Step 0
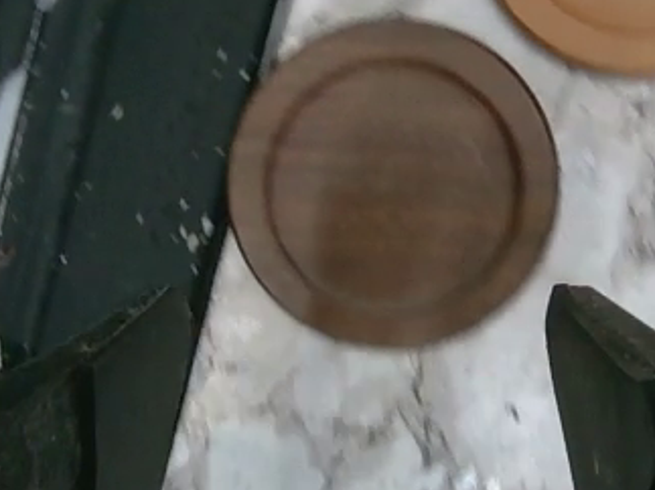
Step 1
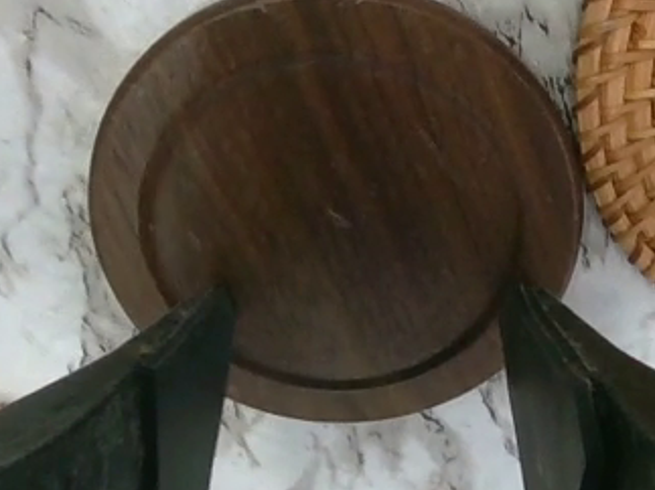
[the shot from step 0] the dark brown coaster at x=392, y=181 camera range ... 216 millimetres
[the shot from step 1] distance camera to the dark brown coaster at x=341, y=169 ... 135 millimetres
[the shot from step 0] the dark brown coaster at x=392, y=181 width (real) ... 89 millimetres
